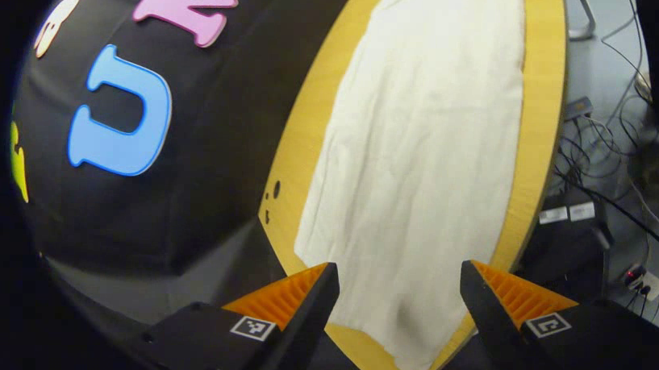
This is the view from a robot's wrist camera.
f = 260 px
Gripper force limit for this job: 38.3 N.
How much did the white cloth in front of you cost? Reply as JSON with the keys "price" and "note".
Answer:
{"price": null, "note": "The cloth's price can't be told from a photo."}
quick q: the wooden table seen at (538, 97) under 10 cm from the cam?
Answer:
Nope
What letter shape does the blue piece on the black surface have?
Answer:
The blue piece is shaped like a letter U.
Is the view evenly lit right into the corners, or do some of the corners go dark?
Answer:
Some corners go dark.
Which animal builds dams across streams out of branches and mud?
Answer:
The beaver.
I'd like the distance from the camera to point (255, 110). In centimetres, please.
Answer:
75.2 cm
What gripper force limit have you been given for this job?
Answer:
The gripper force limit for this job is 38.3 N.
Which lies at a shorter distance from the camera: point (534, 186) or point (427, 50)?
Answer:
Point (534, 186)
